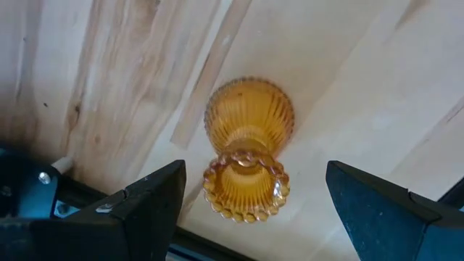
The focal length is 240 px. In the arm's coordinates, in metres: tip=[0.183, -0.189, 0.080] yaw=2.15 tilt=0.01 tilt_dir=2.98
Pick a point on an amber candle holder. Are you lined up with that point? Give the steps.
Amber candle holder: pixel (249, 113)
Going straight down, the gripper lands at: (254, 166)
Error right in the picture ≈ 0.000 m
Error up in the picture ≈ 0.015 m
Picture right, in the arm's axes = (cos(yaw), sin(yaw)) = (cos(2.15), sin(2.15)) = (-0.547, 0.837)
Picture up, in the arm's axes = (-sin(yaw), cos(yaw)) = (-0.837, -0.547)
Move = error right · picture right + error up · picture up = 0.000 · (-0.547, 0.837) + 0.015 · (-0.837, -0.547) = (-0.013, -0.008) m
New position = tip + move = (0.183, -0.189) + (-0.013, -0.008) = (0.170, -0.197) m
Length of the move = √((-0.013)² + (-0.008)²) = 0.015 m
Lined up (within 0.02 m)? 0.015 < 0.02, so yes
